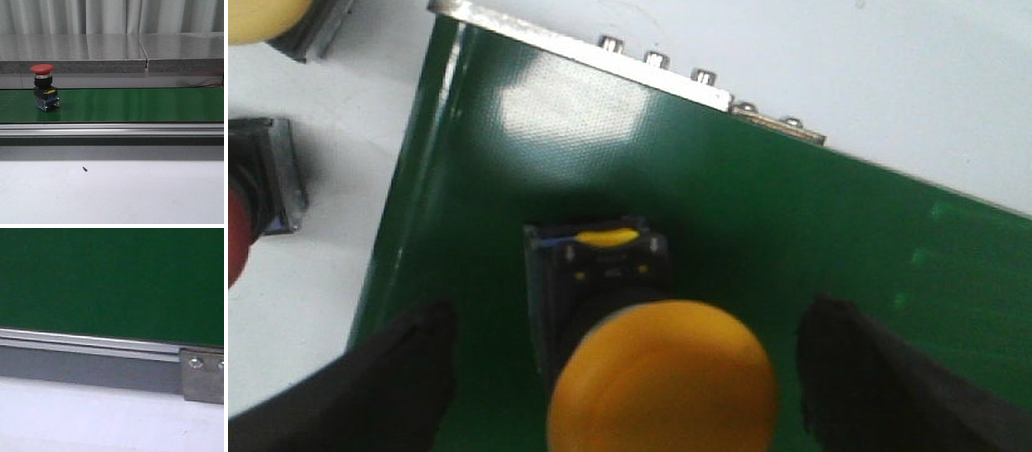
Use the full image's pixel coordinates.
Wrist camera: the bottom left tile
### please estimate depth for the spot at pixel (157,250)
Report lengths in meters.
0.321 m

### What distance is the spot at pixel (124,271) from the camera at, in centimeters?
31.8 cm

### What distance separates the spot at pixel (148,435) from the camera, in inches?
13.6 in

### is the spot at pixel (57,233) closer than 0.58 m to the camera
yes

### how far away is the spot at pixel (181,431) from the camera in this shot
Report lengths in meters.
0.343 m

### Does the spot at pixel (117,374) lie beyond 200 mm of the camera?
yes

